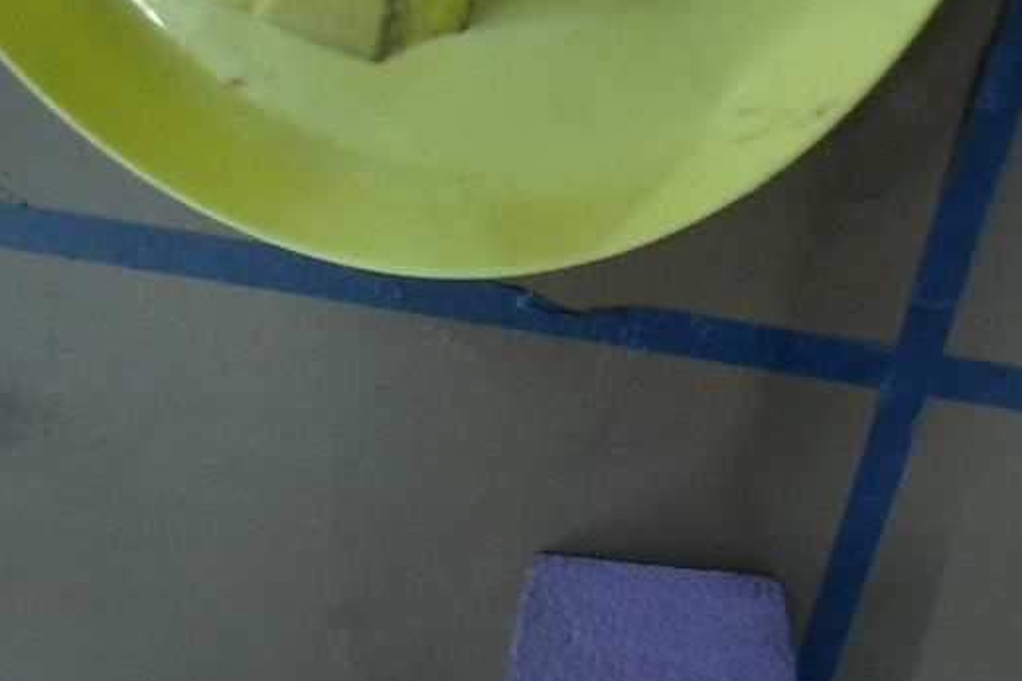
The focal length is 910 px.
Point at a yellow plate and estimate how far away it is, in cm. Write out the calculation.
Position in the image: (620, 89)
Edge pixels: (62, 113), (843, 113)
Size in pixels = 843 − 62 = 781 px
Actual size ≈ 13.4 cm
Depth = focal length × actual size ÷ size in pixels = 910 × 13.4 ÷ 781 = 15.6 cm
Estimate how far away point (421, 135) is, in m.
0.174
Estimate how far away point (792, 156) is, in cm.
15.7
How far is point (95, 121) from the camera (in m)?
0.160
